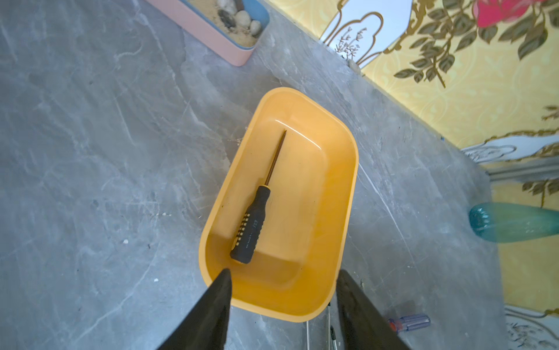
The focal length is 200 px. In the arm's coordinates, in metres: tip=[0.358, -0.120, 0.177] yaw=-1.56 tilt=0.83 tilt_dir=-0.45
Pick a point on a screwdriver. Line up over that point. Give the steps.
Screwdriver: at (245, 239)
Spot straight below the gripper: (221, 246)
Gap right in the image ≈ 0.023 m
Gap up in the image ≈ 0.009 m
Image right, in the arm's axes = (cos(yaw), sin(yaw)) = (cos(-1.56), sin(-1.56)) = (0.011, -1.000)
Image up, in the arm's axes = (-sin(yaw), cos(yaw)) = (1.000, 0.011)
Move = gap right × image right + gap up × image up = 0.023 × (0.011, -1.000) + 0.009 × (1.000, 0.011) = (0.009, -0.023) m
Goal = tip + move = (0.358, -0.120) + (0.009, -0.023) = (0.367, -0.143) m
Length of the move = √(0.009² + (-0.023)²) = 0.025 m
Lined up before the move (within 0.02 m)? 0.025 ≥ 0.02, so no
